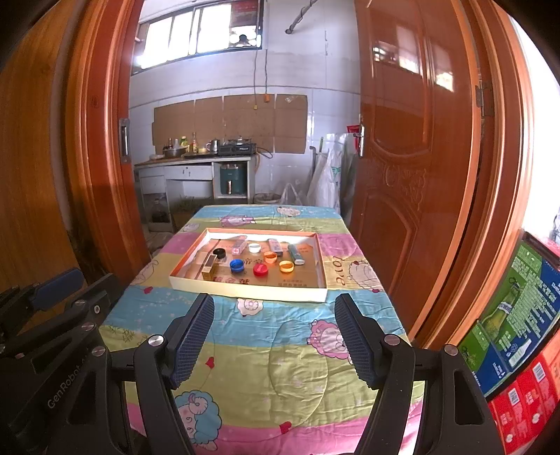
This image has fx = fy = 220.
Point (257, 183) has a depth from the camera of 2291 millimeters.
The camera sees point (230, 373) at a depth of 246 millimeters.
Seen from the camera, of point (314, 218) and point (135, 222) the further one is point (314, 218).
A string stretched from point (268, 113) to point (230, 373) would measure 2309 millimeters.
